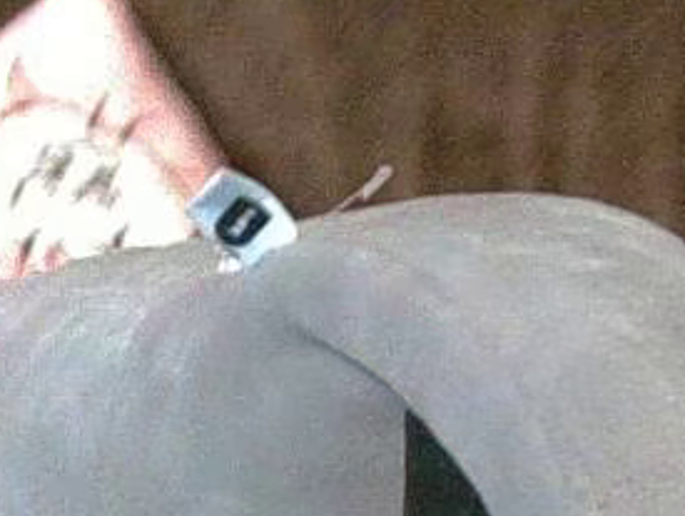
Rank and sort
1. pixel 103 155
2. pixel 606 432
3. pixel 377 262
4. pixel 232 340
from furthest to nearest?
1. pixel 103 155
2. pixel 232 340
3. pixel 377 262
4. pixel 606 432

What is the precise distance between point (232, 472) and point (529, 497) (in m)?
0.053

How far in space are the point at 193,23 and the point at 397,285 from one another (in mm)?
408

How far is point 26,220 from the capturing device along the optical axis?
0.366 metres

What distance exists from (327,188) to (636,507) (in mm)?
418

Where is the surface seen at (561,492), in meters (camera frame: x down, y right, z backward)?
(0.014, 0.013, -0.059)

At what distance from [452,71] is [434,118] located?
22mm

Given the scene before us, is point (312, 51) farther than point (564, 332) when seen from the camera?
Yes

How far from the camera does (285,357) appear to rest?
0.316 feet

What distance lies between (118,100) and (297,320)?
13.23 inches

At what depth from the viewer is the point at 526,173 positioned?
0.439 metres

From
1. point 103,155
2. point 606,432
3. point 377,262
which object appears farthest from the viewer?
point 103,155

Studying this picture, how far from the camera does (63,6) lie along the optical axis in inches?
16.95

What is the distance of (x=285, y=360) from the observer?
0.096 meters

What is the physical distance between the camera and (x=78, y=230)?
373mm

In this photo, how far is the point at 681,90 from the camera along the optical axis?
1.326ft

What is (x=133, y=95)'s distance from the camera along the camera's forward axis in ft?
1.384

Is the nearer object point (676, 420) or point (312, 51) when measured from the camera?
point (676, 420)

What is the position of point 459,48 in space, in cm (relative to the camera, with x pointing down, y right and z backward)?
(-8.9, 5.1, -43.9)

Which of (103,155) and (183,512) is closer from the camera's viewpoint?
(183,512)

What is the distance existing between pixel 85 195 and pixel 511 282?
326 mm

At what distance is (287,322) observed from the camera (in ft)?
0.312

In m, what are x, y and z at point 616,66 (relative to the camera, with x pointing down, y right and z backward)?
(-0.080, 0.114, -0.414)
